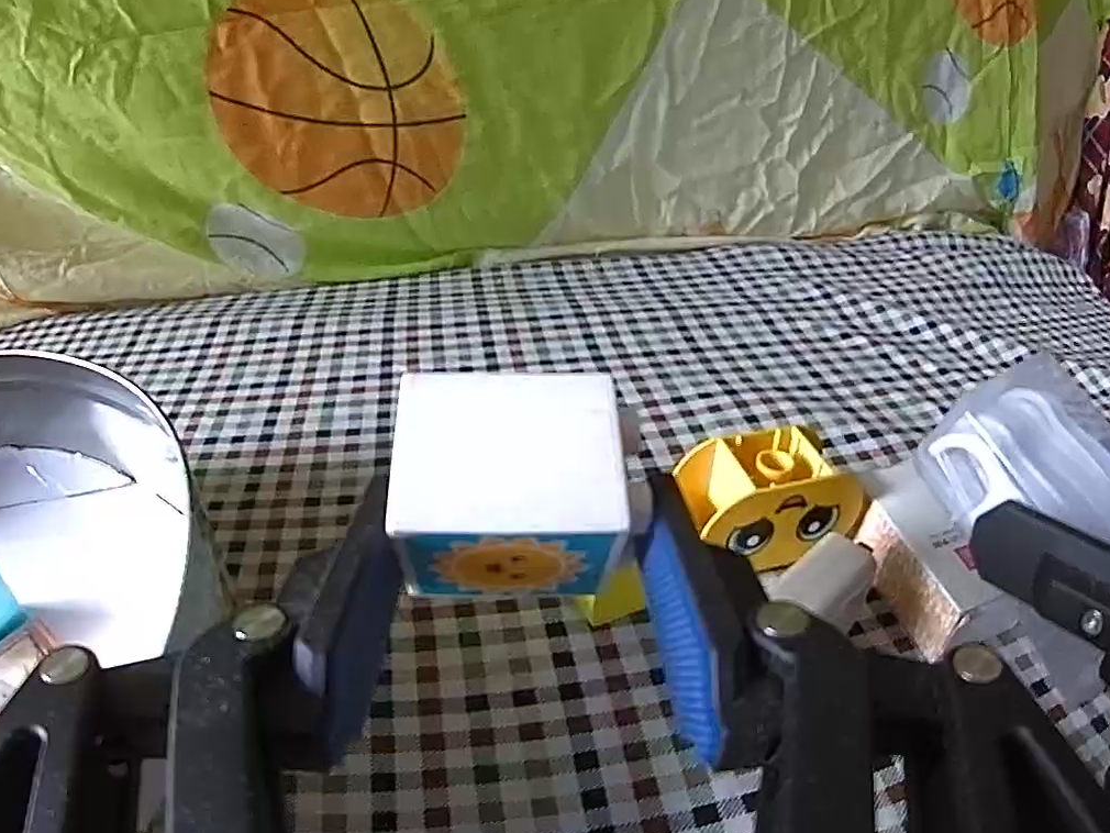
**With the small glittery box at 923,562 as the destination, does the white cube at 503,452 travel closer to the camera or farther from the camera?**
Farther.

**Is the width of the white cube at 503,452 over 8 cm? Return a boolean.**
False

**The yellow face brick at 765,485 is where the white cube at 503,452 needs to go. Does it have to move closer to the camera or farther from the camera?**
Farther.

